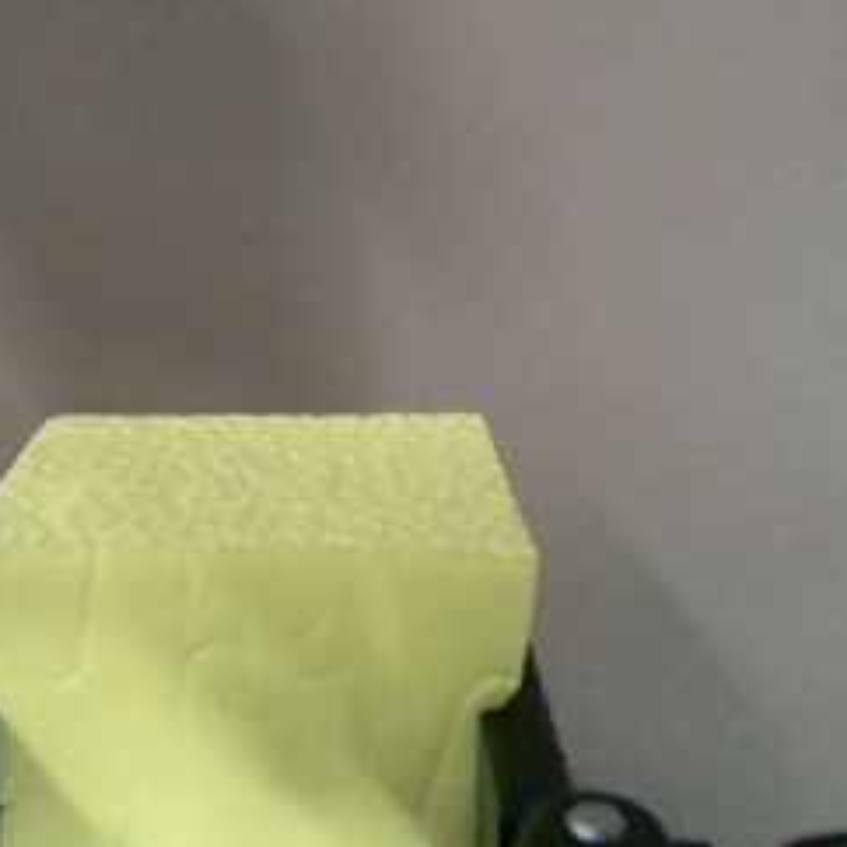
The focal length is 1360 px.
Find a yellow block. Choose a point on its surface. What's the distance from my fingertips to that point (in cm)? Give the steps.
Where the fingertips would meet: at (251, 744), depth ≈ 16.4 cm
Yellow block: at (243, 628), depth ≈ 13.3 cm
Ahead = object depth − fingertip depth = 13.3 − 16.4 = -3.1 cm
Right of the fingertips ≈ 0.1 cm
Down from the fingertips ≈ -2.3 cm
Distance = √(ahead² + right² + down²) = √((-3.1)² + 0.1² + (-2.3)²) = 3.9 cm
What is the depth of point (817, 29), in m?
0.25
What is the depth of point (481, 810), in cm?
13.7
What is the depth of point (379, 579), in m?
0.13
